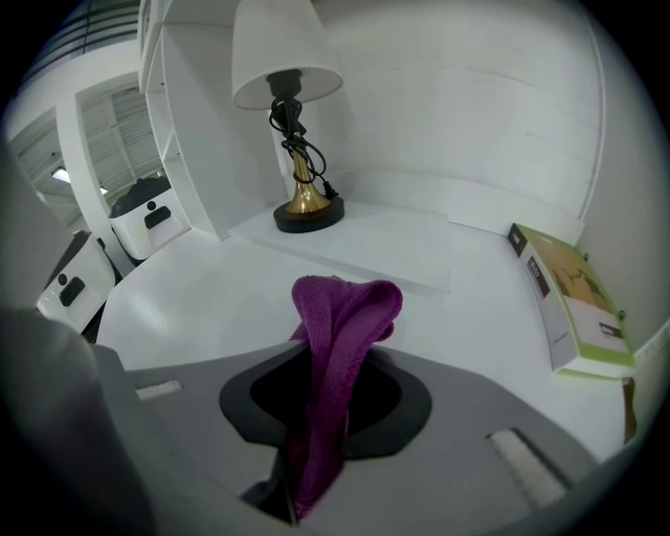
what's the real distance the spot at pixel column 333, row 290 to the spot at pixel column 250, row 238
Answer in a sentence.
The spot at pixel column 250, row 238 lies at a distance from the spot at pixel column 333, row 290 of about 0.238 metres.
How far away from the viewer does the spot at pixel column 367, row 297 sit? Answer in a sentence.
The spot at pixel column 367, row 297 lies at roughly 0.097 metres from the camera.
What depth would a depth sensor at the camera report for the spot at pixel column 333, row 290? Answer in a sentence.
From the lens, the spot at pixel column 333, row 290 is about 0.098 metres away.
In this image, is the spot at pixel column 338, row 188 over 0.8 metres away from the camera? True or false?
false
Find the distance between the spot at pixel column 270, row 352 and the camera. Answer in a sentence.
The camera depth at the spot at pixel column 270, row 352 is 0.079 metres.
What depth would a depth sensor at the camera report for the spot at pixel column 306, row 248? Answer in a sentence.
The distance between the lens and the spot at pixel column 306, row 248 is 0.214 metres.
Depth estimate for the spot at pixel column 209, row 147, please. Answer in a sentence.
Along the camera's viewing axis, the spot at pixel column 209, row 147 is 0.219 metres out.
